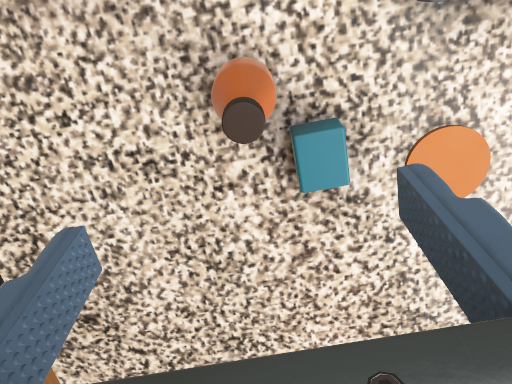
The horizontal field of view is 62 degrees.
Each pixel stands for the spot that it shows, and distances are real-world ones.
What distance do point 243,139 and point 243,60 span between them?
9.6cm

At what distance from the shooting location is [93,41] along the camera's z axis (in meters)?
0.353

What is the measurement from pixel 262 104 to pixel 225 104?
0.026 m

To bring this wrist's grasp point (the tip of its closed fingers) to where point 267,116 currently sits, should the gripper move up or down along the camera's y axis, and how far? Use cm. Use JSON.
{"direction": "up", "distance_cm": 6.8}

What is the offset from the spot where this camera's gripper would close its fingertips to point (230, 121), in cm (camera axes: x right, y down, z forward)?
(-1.1, -5.5, 11.4)

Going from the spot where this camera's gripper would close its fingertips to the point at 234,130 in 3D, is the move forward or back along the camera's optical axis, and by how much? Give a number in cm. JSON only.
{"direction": "forward", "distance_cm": 11.7}

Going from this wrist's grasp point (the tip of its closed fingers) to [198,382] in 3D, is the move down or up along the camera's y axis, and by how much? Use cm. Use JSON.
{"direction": "down", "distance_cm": 1.8}

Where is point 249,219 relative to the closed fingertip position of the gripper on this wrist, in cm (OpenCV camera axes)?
(-0.2, 1.8, 27.6)

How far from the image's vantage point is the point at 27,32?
1.143 feet

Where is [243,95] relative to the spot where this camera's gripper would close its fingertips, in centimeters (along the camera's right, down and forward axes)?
(-0.3, -7.6, 13.4)

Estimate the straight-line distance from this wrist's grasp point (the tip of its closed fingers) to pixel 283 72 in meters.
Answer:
0.245

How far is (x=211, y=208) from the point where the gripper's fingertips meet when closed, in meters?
0.272

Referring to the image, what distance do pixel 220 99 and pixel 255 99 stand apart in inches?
1.22

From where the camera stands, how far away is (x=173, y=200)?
41.7cm

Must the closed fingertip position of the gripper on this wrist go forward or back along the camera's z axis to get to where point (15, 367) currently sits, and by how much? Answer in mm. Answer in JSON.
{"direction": "back", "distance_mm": 48}

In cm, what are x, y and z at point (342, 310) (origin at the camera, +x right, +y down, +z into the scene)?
(9.8, 13.5, 48.1)

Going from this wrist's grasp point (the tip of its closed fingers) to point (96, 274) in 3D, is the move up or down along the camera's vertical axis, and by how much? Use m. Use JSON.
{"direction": "down", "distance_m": 0.020}

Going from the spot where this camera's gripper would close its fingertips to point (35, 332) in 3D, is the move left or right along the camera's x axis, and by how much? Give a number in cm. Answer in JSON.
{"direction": "left", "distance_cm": 5.4}

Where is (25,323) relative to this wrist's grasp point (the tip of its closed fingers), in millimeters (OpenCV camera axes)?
(-55, 24, -43)

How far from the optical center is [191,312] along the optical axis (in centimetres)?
47.7
